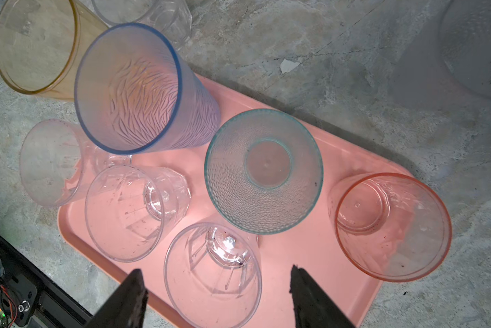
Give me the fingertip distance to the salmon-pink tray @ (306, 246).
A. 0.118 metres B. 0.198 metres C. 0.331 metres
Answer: B
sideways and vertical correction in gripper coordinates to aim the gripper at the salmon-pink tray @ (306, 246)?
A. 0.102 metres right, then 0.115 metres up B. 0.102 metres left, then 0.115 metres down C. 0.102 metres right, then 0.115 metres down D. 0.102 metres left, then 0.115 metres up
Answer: C
